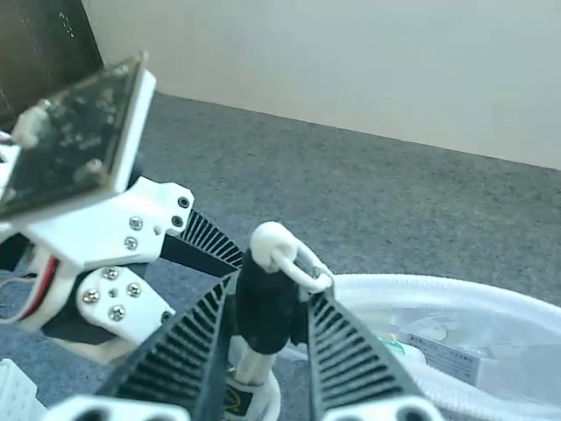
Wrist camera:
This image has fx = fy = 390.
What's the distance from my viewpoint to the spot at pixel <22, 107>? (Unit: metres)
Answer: Approximately 0.671 metres.
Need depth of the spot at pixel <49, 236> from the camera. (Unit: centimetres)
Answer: Roughly 12.0 centimetres.
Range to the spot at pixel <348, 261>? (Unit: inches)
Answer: 15.4 inches from the camera.
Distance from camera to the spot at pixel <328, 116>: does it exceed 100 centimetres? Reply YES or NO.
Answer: NO
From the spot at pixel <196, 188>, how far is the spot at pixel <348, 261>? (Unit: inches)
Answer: Looks like 8.7 inches.
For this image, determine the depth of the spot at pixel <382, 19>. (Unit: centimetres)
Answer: The spot at pixel <382, 19> sits about 47.5 centimetres away.
